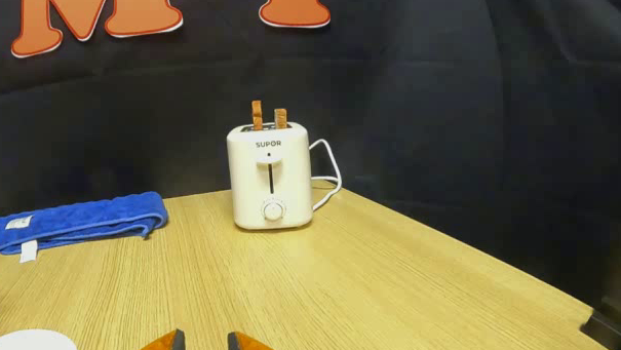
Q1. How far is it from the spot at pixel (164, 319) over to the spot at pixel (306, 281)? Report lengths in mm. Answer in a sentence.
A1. The spot at pixel (306, 281) lies at a distance from the spot at pixel (164, 319) of about 165 millimetres.

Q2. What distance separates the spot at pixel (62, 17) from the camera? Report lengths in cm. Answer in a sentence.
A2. The spot at pixel (62, 17) appears at a camera distance of 50 centimetres.

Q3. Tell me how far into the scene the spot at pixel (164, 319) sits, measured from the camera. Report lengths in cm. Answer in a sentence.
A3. The spot at pixel (164, 319) is at a depth of 28 centimetres.

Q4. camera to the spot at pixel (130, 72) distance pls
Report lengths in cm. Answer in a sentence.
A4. The z-distance from the camera to the spot at pixel (130, 72) is 60 centimetres.

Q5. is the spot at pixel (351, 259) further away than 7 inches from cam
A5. yes

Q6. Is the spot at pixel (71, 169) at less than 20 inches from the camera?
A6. no

